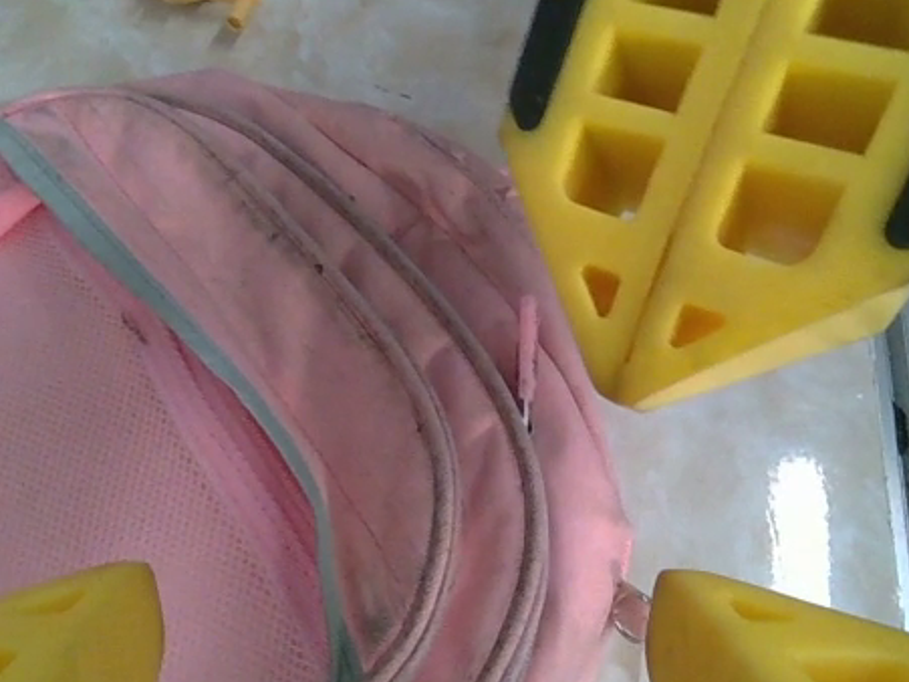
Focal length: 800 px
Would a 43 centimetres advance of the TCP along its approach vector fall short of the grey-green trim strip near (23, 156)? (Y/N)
N

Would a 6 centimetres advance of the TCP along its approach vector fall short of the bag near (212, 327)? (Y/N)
Y

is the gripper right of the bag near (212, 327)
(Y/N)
Y

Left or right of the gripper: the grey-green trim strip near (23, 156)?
Left

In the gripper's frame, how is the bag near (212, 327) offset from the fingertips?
Left: 5.4 centimetres, down: 2.8 centimetres, forward: 12.9 centimetres

